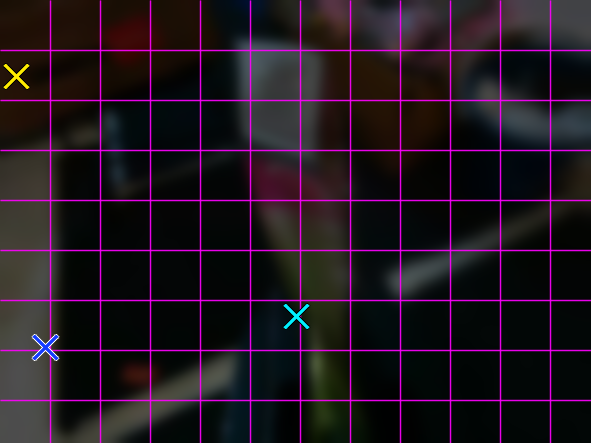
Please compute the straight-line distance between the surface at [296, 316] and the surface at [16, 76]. about 76.7 centimetres
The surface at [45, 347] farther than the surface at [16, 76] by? about 23.0 centimetres
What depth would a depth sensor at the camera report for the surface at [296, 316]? about 7.4 centimetres
